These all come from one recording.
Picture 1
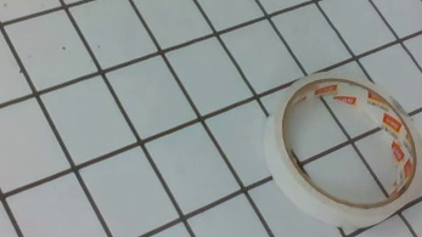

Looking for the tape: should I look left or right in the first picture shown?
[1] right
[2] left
1
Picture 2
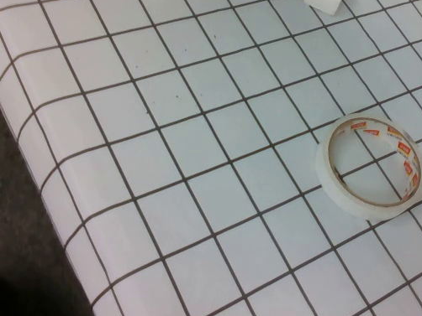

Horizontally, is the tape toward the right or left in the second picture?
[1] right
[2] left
1
